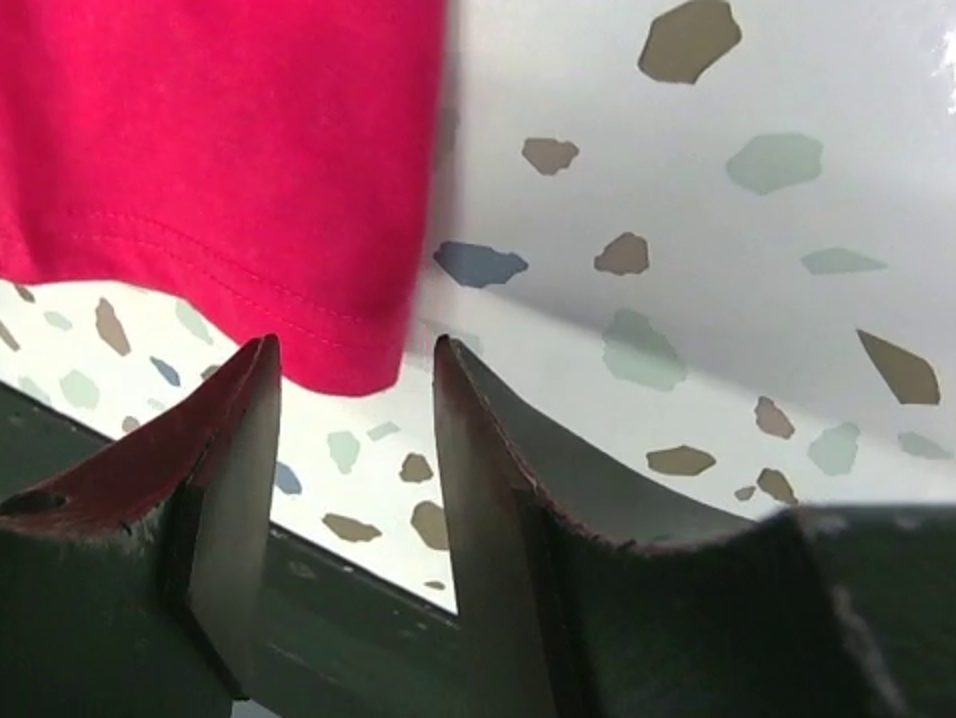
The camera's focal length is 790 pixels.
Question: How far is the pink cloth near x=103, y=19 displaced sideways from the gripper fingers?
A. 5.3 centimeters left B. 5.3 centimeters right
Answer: A.

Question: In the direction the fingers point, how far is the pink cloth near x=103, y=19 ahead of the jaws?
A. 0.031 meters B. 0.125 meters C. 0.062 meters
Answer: C.

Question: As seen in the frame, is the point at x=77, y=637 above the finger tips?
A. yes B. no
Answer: B.

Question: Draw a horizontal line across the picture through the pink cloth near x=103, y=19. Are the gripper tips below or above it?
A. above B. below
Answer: B.

